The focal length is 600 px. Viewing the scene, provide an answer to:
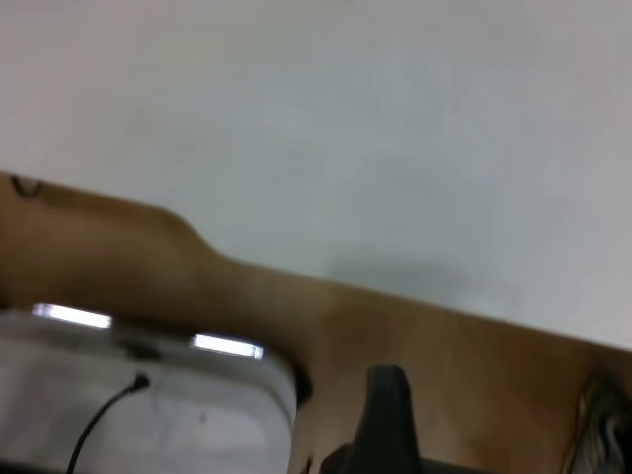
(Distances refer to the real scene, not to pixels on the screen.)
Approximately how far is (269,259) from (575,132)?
0.24m

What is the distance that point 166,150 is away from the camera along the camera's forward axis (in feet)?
1.47

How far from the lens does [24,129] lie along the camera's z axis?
448 mm

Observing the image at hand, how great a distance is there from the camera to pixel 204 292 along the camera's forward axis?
0.45 meters

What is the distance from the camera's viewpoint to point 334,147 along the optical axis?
0.45 m

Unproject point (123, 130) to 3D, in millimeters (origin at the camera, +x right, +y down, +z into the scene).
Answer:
(-138, -82, 447)

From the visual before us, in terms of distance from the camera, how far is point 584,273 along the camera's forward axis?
445mm

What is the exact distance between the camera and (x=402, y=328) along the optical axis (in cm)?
45.4

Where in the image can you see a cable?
[139,382]

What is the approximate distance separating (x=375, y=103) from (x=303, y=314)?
167 mm

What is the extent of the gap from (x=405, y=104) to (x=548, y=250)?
0.15m

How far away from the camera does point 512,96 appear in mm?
444

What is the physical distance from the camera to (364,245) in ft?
1.46

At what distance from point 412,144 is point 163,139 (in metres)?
0.18

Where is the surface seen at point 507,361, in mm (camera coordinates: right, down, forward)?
(148, 90, 454)
